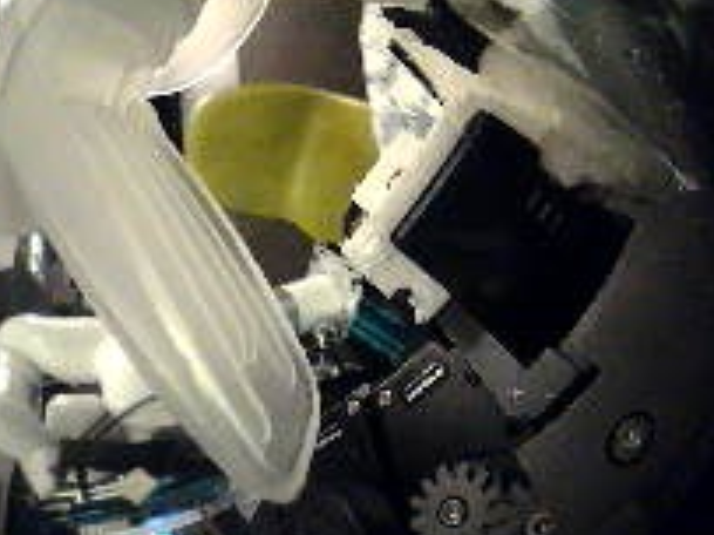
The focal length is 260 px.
Pixel (311, 297) to pixel (349, 283), how far, in centimetres? ~9 centimetres
Pixel (353, 325) to pixel (402, 89), how far, in centimetres? ~44 centimetres
Pixel (378, 339) to pixel (325, 300), how far, in centimetres? ~13 centimetres
What's the depth of pixel (349, 283) in this frame, in centimetres? ~55 centimetres
Work out which of pixel (378, 339) and pixel (402, 89) is closer to the camera. pixel (402, 89)
